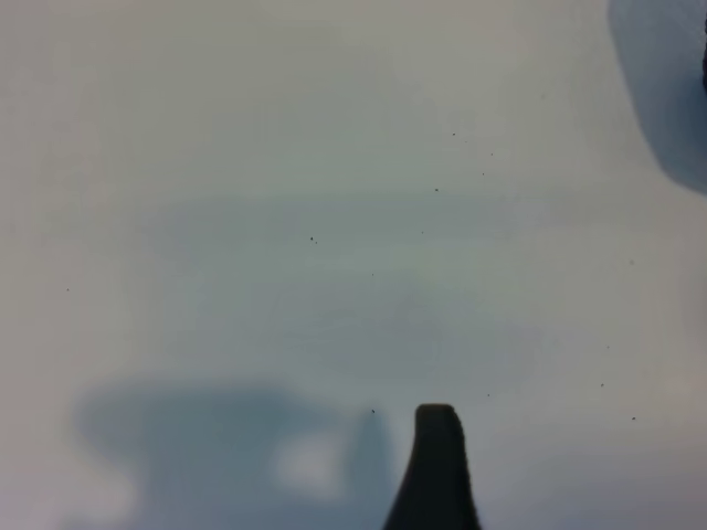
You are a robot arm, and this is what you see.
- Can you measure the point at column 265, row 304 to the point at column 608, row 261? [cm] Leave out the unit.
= 20.1
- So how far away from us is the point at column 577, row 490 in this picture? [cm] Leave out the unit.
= 27.7
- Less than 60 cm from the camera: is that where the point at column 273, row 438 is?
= Yep
